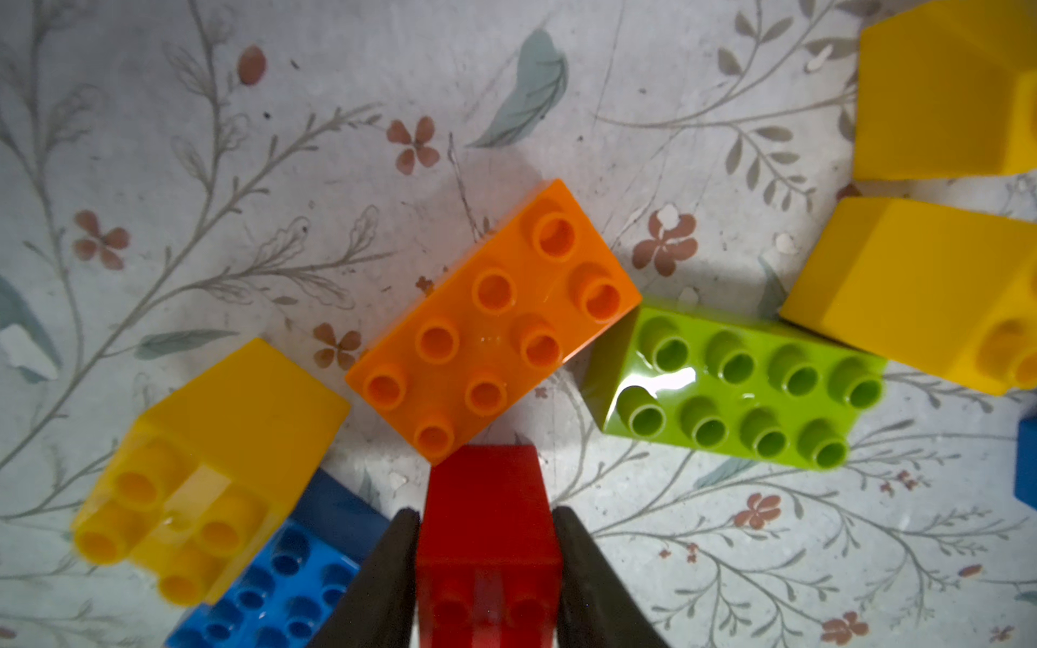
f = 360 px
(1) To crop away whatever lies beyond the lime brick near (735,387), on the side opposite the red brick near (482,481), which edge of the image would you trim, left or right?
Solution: Right
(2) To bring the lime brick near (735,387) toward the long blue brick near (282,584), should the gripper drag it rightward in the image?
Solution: No
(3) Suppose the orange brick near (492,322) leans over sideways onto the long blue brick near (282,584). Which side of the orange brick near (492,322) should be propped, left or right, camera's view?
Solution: Left
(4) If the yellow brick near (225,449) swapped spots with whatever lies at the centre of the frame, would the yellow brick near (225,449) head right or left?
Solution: Right
